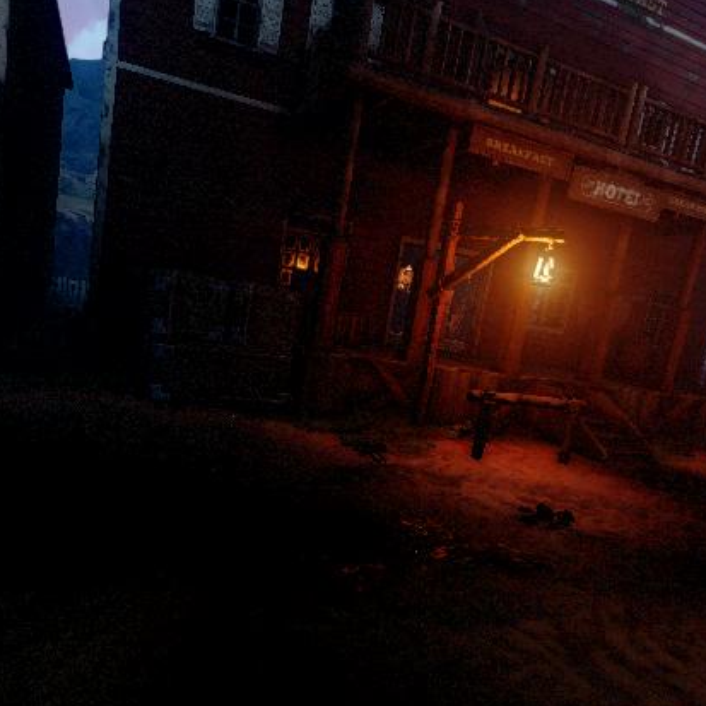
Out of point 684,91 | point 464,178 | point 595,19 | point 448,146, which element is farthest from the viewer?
point 684,91

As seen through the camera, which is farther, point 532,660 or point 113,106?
point 113,106

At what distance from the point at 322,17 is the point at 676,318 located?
8908mm

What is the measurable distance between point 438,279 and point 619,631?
5.49m

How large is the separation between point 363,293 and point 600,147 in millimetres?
4810

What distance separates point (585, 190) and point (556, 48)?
5.12 m

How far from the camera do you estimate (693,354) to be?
16.0 metres

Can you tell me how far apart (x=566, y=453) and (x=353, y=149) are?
5330 mm

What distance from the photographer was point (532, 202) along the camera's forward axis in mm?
13004

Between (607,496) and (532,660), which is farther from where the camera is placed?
(607,496)

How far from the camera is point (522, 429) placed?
9980mm

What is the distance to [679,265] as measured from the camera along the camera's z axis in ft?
50.0

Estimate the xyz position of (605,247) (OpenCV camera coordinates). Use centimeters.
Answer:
(612, -251, 1410)

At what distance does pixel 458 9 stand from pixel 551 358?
7.80 metres

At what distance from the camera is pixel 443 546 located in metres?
4.28

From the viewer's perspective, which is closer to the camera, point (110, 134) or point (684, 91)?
point (110, 134)

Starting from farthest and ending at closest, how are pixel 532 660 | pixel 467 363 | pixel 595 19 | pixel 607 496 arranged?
pixel 595 19
pixel 467 363
pixel 607 496
pixel 532 660

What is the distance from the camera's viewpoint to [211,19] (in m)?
9.65

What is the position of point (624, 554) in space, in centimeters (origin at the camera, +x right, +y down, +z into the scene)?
(235, 177, 478)

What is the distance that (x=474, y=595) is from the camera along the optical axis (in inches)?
140

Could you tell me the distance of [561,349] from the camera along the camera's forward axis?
552 inches

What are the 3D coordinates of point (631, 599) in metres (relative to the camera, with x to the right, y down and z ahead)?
(1.98, 1.77, 3.90)

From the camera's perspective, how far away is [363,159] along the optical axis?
36.7 feet
